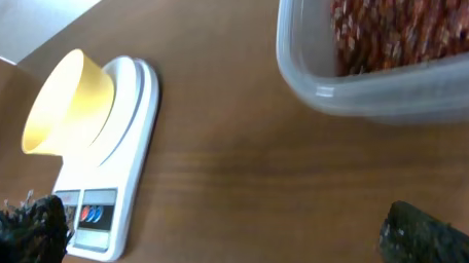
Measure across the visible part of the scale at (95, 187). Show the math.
Actual span ≈ 21.1 cm
Edges: (80, 256), (126, 56)
Span in pixels = √((126 - 80)² + (256 - 56)²) = 205 px
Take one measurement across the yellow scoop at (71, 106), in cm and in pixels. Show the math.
Actual span ≈ 10.2 cm
Edges: (48, 154), (94, 63)
Span in pixels = √((94 - 48)² + (154 - 63)²) = 102 px
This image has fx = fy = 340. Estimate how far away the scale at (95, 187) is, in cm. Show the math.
Distance from the camera = focal length × actual span / span in pixels = 340 × 21.1 / 205 = 35.0 cm
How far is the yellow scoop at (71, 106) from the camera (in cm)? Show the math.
Distance from the camera = focal length × actual span / span in pixels = 340 × 10.2 / 102 = 34.0 cm
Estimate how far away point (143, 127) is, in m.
0.33
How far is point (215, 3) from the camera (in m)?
0.39
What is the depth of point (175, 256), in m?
0.26
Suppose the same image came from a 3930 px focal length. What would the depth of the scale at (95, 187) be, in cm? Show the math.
Distance from the camera = focal length × actual span / span in pixels = 3930 × 21.1 / 205 = 404.5 cm
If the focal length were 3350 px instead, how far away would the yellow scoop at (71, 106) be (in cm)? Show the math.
Distance from the camera = focal length × actual span / span in pixels = 3350 × 10.2 / 102 = 335.0 cm
